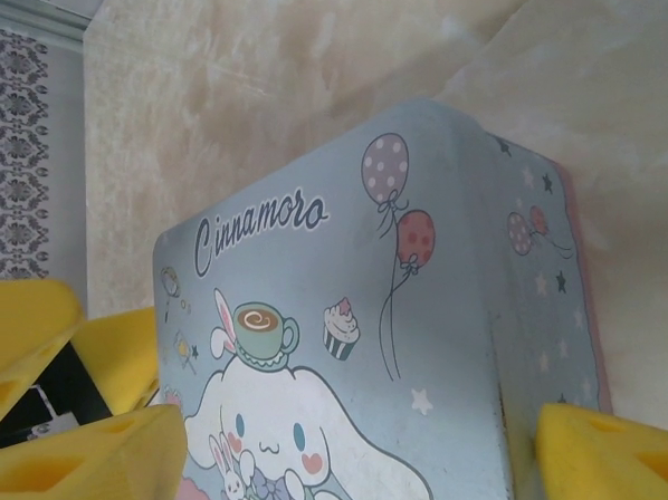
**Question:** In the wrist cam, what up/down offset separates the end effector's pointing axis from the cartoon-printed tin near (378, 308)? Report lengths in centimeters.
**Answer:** up by 1.5 cm

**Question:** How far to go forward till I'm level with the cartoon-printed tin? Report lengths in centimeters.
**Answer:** approximately 2.3 cm

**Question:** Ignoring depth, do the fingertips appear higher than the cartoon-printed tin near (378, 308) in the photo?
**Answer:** no

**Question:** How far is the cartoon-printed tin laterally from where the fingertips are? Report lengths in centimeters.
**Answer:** right by 0.4 cm

